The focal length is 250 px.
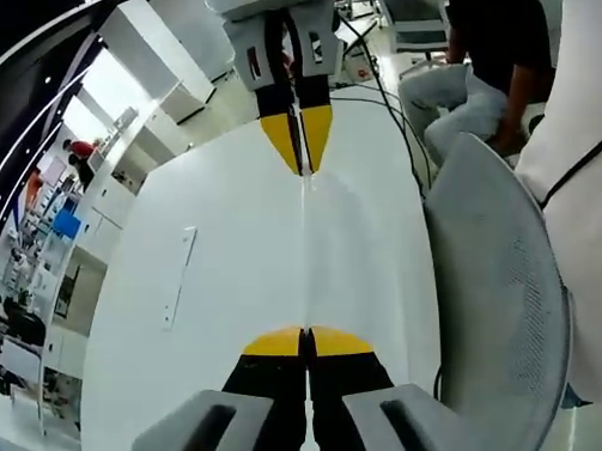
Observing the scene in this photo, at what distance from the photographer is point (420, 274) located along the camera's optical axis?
0.359 meters

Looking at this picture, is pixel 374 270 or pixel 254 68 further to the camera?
pixel 374 270

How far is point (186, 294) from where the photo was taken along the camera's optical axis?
1.853 ft

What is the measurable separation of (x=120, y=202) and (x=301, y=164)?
8.677 feet

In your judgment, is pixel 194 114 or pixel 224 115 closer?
pixel 224 115

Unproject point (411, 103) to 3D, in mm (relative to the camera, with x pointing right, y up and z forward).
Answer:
(424, 462, 822)

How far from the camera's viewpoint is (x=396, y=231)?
0.415 m

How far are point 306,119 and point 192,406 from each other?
17.0 cm

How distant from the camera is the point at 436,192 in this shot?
1.221 ft

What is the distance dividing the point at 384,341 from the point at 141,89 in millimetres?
5268

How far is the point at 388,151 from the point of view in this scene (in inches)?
20.13

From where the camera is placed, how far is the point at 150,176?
44.09 inches

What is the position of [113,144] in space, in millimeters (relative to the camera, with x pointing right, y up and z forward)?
(-3146, 1298, 3196)

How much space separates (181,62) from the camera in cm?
326.2

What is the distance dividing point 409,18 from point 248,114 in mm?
2064

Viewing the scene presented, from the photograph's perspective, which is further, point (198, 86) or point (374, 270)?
point (198, 86)

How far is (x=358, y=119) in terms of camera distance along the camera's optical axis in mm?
611

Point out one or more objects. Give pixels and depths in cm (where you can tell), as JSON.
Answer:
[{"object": "small flat strip", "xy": [178, 275], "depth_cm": 61.5}, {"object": "clear plastic zip bag", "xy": [303, 257]}, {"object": "white counter", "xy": [200, 292], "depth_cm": 54.9}]
